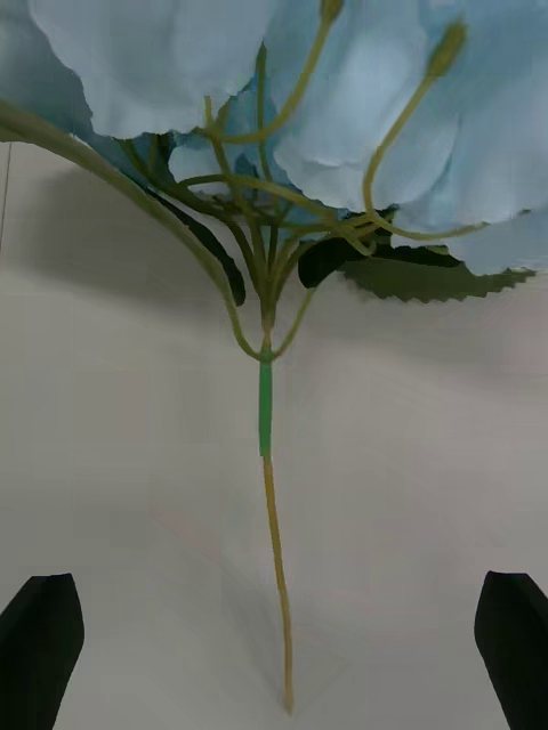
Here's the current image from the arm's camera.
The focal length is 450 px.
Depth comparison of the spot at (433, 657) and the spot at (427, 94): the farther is the spot at (433, 657).
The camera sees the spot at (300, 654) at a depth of 19 centimetres.
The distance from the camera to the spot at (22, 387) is 17 centimetres.
